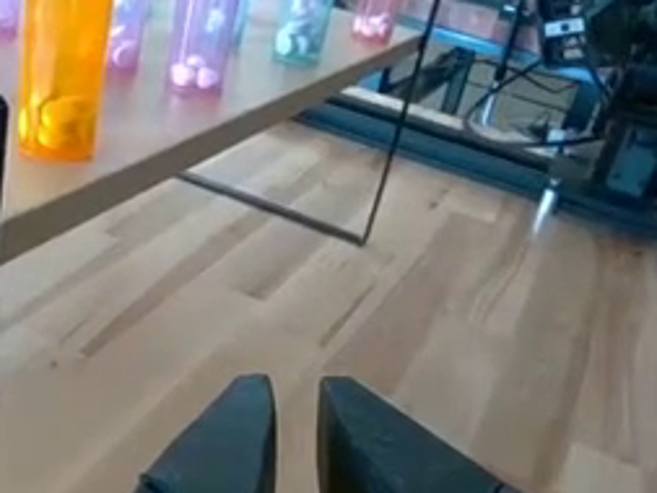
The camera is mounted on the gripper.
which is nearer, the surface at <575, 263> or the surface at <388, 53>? surface at <388, 53>
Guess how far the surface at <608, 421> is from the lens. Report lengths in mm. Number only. 458
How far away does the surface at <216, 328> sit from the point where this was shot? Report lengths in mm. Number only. 447
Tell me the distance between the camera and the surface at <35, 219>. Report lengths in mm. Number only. 202
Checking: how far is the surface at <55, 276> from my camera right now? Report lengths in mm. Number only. 454
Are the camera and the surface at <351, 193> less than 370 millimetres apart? No
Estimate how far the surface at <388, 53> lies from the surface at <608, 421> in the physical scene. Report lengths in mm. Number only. 227
